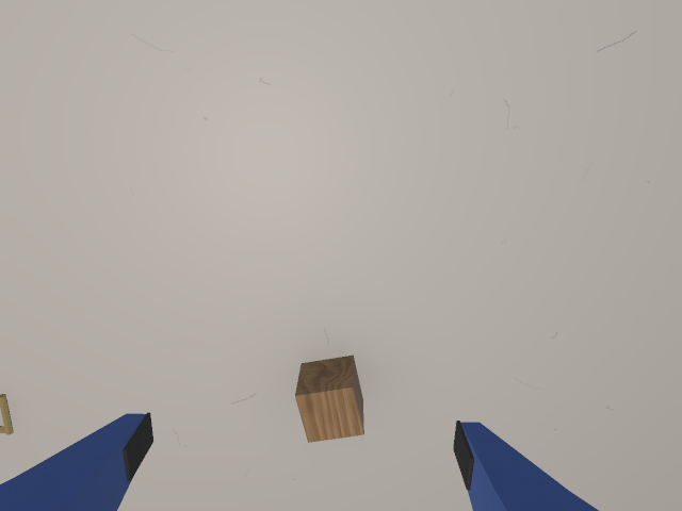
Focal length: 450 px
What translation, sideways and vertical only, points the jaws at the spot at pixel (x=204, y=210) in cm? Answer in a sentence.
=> To center the spot at pixel (x=204, y=210) on the tool axis, the gripper moves 4.4 centimetres left and 6.0 centimetres up.
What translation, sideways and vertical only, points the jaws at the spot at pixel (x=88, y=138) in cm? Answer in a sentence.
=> To center the spot at pixel (x=88, y=138) on the tool axis, the gripper moves 8.6 centimetres left and 8.8 centimetres up.
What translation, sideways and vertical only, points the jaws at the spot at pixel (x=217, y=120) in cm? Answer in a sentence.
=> To center the spot at pixel (x=217, y=120) on the tool axis, the gripper moves 3.5 centimetres left and 9.5 centimetres up.
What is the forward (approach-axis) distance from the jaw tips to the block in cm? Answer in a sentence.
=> To be level with the block, the gripper must still advance 3.7 centimetres.
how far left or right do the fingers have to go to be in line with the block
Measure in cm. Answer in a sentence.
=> The side offset from the fingertips to the block works out to 0.8 centimetres right.
